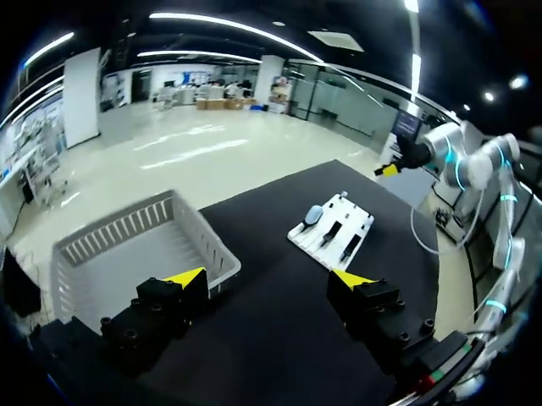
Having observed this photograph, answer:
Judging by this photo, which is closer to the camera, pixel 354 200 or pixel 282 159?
pixel 354 200

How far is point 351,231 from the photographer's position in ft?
1.49

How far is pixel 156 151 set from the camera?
2299 millimetres

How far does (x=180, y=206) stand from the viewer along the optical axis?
1.111 ft

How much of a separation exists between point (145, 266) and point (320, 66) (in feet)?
19.93

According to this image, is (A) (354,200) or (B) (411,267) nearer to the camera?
(B) (411,267)

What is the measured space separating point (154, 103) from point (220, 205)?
698.6cm

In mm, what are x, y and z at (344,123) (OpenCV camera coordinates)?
(2024, -2352, 4443)

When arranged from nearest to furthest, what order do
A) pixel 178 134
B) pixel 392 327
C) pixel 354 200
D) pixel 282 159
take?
pixel 392 327, pixel 354 200, pixel 282 159, pixel 178 134

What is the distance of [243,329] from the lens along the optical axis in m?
0.23

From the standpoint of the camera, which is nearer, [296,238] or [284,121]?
[296,238]

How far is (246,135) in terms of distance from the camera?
10.474ft

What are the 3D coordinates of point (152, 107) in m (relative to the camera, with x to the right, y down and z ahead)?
(-4.274, -3.479, 4.531)

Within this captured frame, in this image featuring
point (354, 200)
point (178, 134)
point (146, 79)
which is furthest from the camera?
point (146, 79)

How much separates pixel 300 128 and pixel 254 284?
443.4cm

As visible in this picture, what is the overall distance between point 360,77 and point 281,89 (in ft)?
8.13

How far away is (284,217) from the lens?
459 millimetres

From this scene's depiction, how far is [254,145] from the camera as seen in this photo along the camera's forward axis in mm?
2872

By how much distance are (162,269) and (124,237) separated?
12.2 centimetres

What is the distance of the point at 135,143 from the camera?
98.39 inches

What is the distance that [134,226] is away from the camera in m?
0.29

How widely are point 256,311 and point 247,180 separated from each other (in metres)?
1.81

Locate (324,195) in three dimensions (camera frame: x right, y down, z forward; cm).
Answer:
(17.2, -3.4, 58.4)
